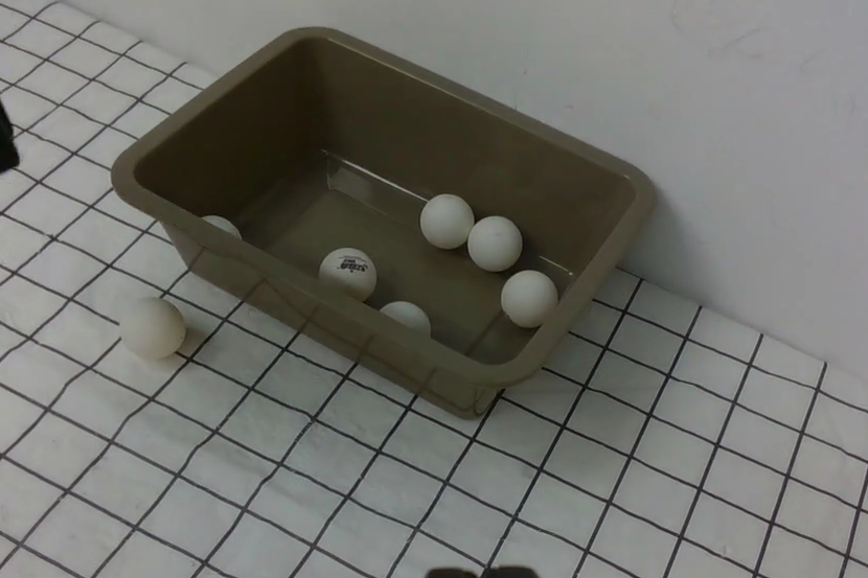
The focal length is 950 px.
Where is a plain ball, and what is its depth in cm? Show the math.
Pixel: (444, 217)
Edge pixels: (447, 194), (447, 249)
Span in pixels = 249 − 194 = 55 px
Real span ≈ 4.0 cm
Depth = focal length × real span / span in pixels = 950 × 4.0 / 55 = 69.1 cm
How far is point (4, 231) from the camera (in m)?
0.702
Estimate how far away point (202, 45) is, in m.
0.824
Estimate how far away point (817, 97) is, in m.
0.566
